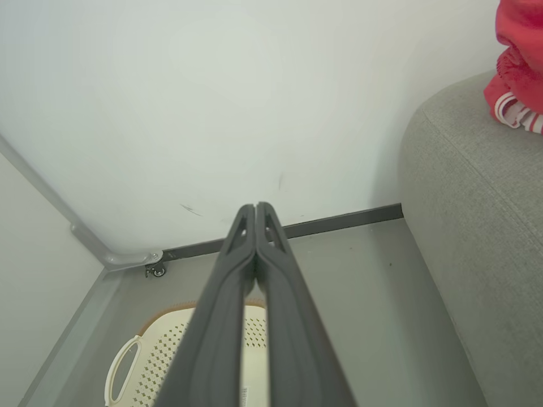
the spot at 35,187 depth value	0.645 m
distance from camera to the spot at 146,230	0.772 m
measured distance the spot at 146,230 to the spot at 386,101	0.668 m
